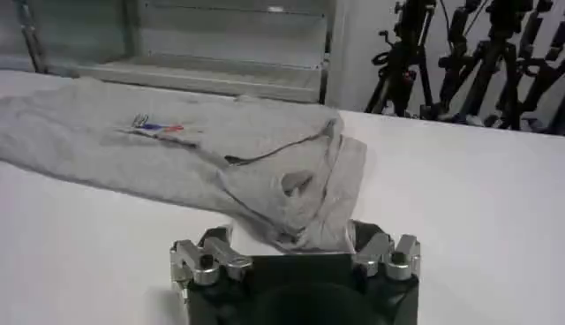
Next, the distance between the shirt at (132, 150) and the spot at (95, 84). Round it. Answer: About 37 centimeters
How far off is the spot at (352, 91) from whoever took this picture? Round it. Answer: About 134 centimeters
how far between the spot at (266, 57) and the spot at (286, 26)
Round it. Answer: About 15 centimeters
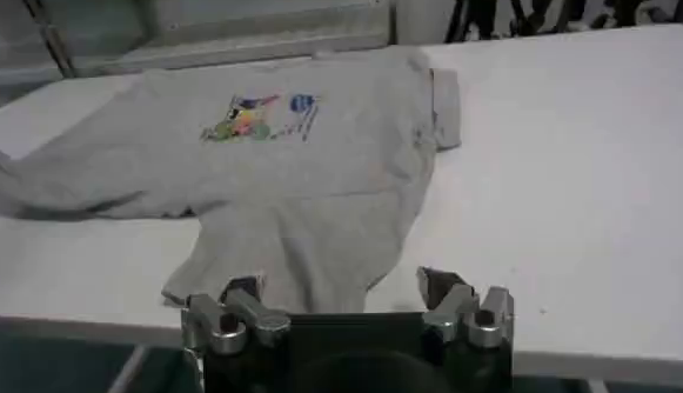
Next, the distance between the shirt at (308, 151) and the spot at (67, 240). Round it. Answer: About 25 centimeters
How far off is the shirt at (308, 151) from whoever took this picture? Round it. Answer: About 43 centimeters
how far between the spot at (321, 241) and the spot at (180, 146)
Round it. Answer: About 28 centimeters
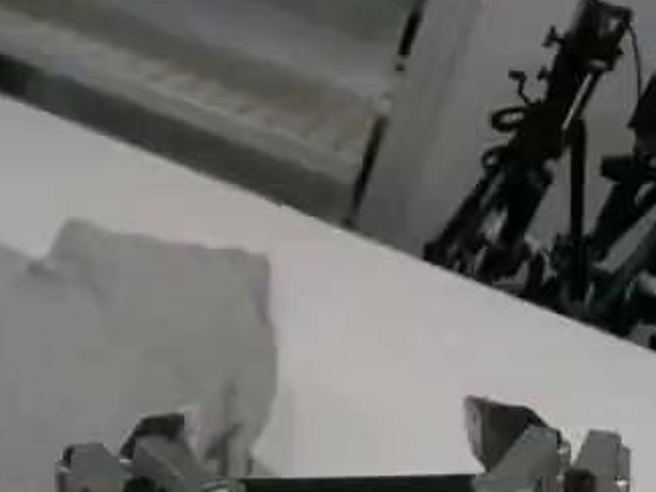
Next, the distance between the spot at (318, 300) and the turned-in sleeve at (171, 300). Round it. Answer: About 13 centimeters
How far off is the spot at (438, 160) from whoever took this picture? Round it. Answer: About 152 centimeters
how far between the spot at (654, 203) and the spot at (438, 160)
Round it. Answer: About 51 centimeters
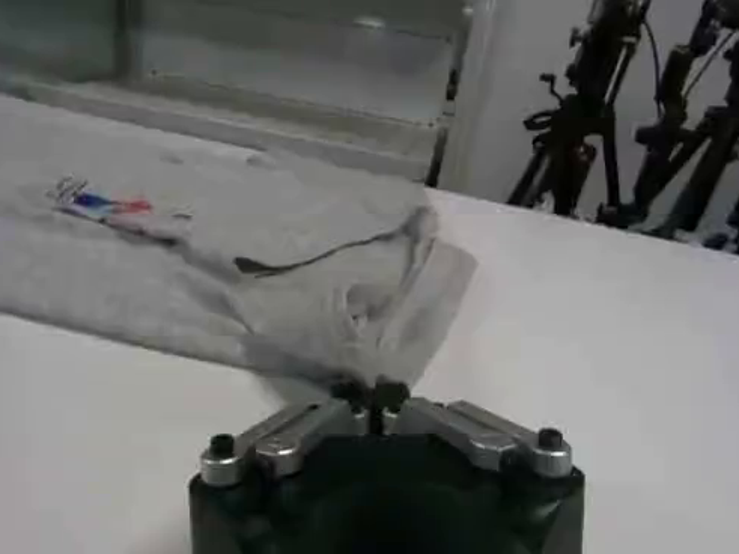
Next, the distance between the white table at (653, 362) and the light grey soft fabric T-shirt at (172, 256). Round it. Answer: About 31 centimeters
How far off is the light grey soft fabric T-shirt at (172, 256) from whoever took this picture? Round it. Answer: About 32 centimeters
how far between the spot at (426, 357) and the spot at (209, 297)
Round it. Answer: About 13 centimeters
